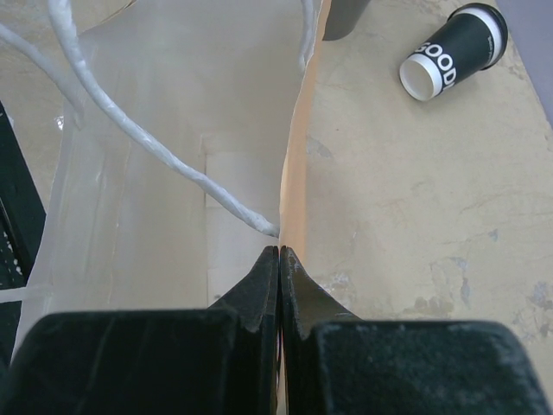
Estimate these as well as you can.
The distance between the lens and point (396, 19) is 19in.
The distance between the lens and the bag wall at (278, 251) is 5in.
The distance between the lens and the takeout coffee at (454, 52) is 17in.
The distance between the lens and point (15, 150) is 15in.
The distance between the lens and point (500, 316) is 19in.
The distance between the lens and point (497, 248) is 19in.
